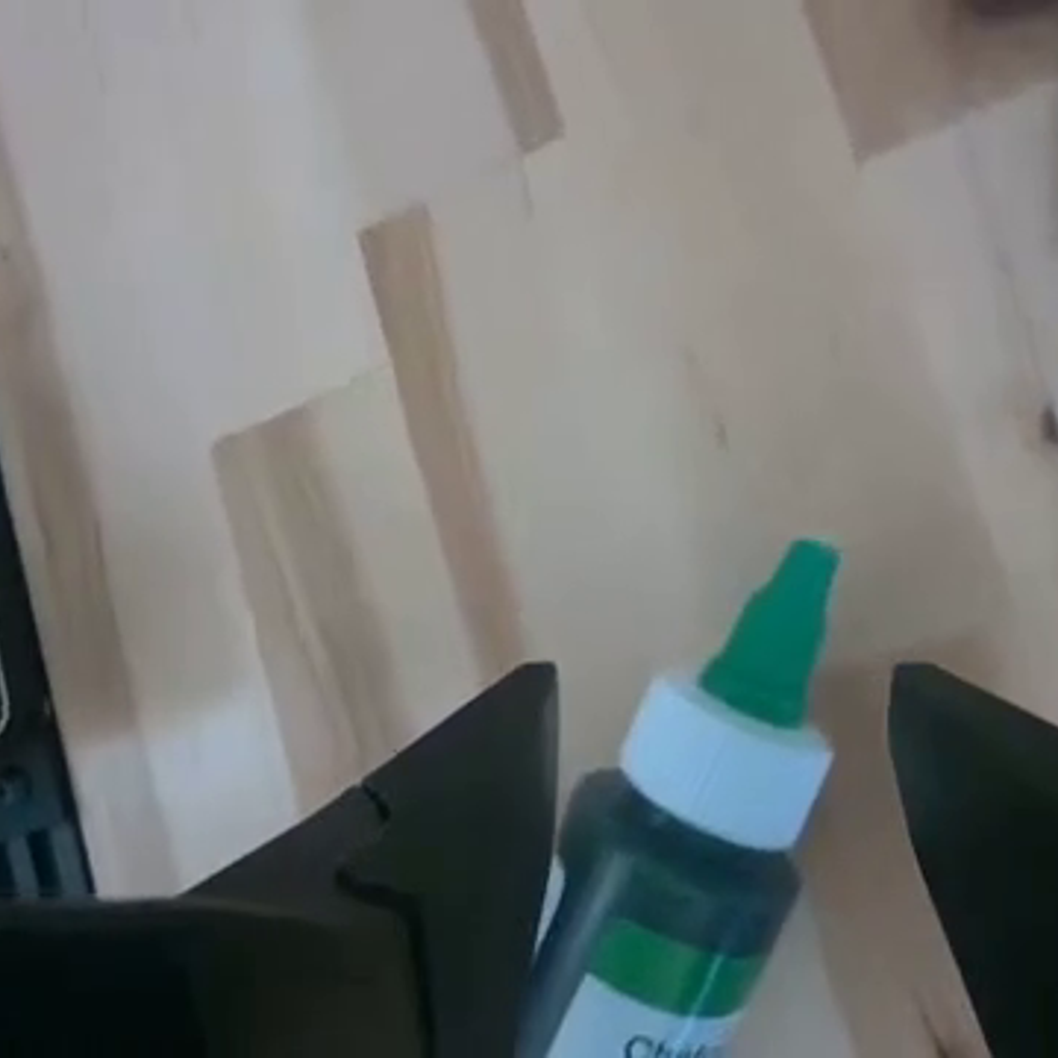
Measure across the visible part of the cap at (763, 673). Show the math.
Physical size: about 4.1 cm
Opposite edges: (694, 827), (821, 546)
Size in pixels = sqrt((821 - 694)^2 + (827 - 546)^2) = 308 px
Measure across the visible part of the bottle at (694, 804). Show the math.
Physical size: about 3.0 cm
Opposite edges: (586, 778), (800, 830)
Size in pixels = sqrt((800 - 586)^2 + (830 - 778)^2) = 220 px
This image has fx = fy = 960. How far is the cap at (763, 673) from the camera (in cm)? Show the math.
Depth = focal length * physical size / size in pixels = 960 * 4.1 / 308 = 12.8 cm
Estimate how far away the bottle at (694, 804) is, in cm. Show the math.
Depth = focal length * physical size / size in pixels = 960 * 3.0 / 220 = 13.1 cm
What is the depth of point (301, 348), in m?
0.180
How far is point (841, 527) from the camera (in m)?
0.148
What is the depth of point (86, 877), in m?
0.194
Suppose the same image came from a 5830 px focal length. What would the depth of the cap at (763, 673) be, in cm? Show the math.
Depth = focal length * physical size / size in pixels = 5830 * 4.1 / 308 = 77.6 cm
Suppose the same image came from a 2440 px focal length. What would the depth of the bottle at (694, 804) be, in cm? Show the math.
Depth = focal length * physical size / size in pixels = 2440 * 3.0 / 220 = 33.3 cm
